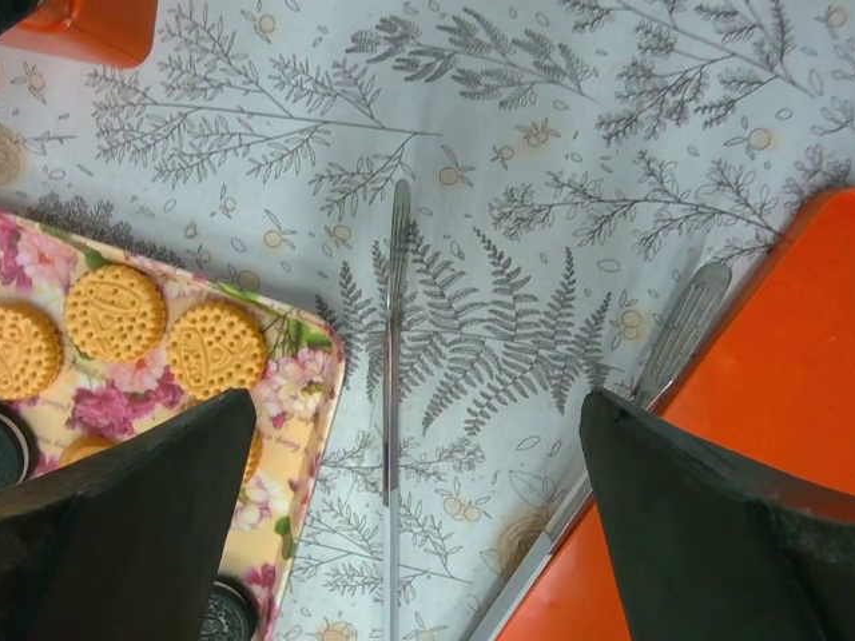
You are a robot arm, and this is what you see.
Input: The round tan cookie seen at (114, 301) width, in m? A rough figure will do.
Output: 0.05 m
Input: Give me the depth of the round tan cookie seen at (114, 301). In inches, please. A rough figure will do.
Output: 11 in
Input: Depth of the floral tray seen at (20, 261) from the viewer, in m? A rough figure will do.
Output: 0.29 m
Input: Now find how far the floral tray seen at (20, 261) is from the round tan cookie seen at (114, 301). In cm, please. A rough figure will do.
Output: 6 cm
